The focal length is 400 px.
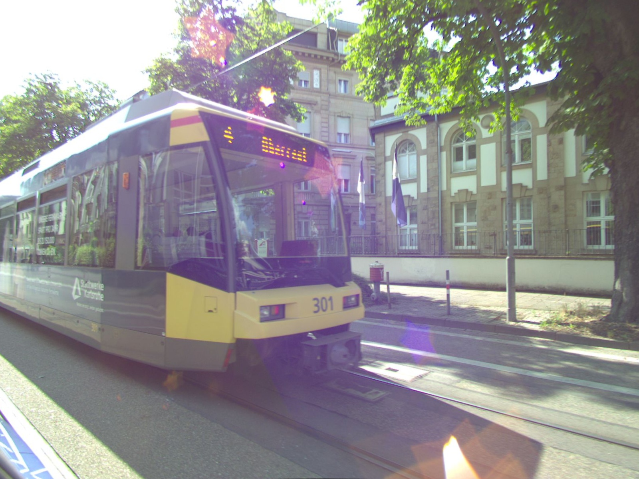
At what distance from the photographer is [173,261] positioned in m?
4.22

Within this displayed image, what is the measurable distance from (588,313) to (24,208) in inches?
434

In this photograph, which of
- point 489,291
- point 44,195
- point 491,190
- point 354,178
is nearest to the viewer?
point 354,178

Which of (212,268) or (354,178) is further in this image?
(354,178)

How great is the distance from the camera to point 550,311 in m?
8.37

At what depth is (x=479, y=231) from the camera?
18.5 m

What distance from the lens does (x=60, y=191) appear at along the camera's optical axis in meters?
7.06

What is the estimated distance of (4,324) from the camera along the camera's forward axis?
8440mm

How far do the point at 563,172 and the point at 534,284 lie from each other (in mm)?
7190

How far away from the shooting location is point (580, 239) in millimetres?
15811

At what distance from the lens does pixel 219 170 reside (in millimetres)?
6892

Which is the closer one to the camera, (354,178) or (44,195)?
(354,178)

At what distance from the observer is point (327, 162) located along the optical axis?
15.2ft

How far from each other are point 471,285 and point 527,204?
7.46 metres

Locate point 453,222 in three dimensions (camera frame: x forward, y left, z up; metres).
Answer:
(19.53, -6.60, 0.79)

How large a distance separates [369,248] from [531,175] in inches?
600

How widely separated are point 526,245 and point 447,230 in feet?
11.6

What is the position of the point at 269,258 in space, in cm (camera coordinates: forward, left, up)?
(356, 44, -16)

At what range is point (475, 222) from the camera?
1887 centimetres

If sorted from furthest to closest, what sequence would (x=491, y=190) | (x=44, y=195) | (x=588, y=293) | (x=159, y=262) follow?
(x=491, y=190) → (x=588, y=293) → (x=44, y=195) → (x=159, y=262)

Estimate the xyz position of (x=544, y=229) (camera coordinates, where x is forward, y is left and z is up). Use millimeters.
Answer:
(16715, -9480, 414)

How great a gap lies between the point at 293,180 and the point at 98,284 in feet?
9.62

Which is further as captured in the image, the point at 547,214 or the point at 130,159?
the point at 547,214
